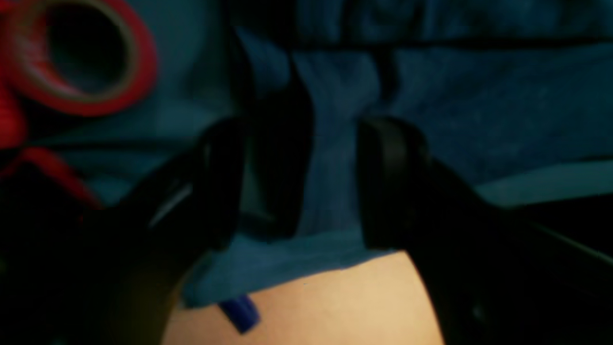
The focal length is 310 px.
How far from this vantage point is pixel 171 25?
13.1 cm

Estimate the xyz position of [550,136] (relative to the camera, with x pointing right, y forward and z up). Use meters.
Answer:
(0.152, 0.191, 0.022)

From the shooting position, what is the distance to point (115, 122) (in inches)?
5.35

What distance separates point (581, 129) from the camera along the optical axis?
0.195 m

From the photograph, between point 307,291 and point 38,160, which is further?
point 307,291

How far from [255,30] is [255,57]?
0.040 ft

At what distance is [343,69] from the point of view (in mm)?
141

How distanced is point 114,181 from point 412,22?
0.507 ft

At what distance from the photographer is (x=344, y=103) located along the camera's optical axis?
14.0 centimetres

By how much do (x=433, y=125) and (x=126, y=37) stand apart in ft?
0.494

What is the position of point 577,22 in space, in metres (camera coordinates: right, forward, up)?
(0.142, 0.157, 0.079)

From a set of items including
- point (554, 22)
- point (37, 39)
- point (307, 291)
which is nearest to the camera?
point (37, 39)

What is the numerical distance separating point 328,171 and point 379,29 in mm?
68

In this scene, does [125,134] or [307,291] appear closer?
[125,134]

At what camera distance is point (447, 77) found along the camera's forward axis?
0.525 ft

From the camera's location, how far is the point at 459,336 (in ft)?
0.236

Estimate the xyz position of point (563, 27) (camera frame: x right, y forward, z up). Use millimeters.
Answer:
(135, 157, 76)

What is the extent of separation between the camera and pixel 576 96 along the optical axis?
0.617 feet

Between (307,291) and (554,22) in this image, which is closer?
(554,22)

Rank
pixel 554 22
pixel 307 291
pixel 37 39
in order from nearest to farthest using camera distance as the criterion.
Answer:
pixel 37 39 < pixel 554 22 < pixel 307 291

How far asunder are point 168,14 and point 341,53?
76mm

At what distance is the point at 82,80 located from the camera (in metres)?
0.126

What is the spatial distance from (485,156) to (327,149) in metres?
0.103
